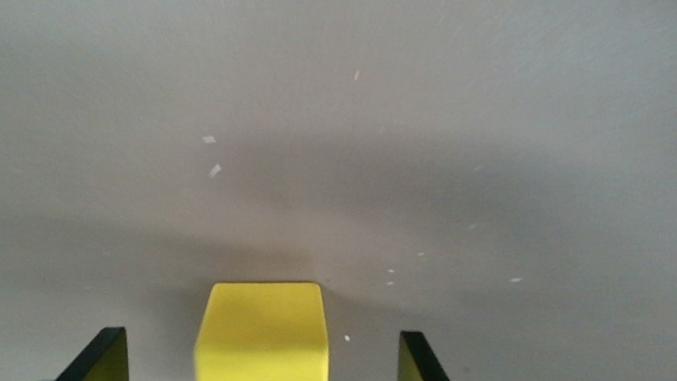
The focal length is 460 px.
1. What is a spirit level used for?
A spirit level is used to check whether a surface is perfectly horizontal or vertical.
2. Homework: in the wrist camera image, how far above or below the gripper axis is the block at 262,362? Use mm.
6 down
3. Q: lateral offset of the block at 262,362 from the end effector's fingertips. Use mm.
2 to the left
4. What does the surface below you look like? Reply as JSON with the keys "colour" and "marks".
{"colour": "grey", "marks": "small pale flecks"}
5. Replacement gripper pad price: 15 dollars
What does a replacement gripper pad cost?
A replacement gripper pad costs 15 dollars.
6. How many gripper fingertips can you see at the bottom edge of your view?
Two fingertips.
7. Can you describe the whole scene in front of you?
I'm looking at a plain grey surface with soft shadows and a few tiny pale flecks scattered on it. A yellow block with rounded corners is at the bottom of the view, between the two dark-edged tips of my gripper.
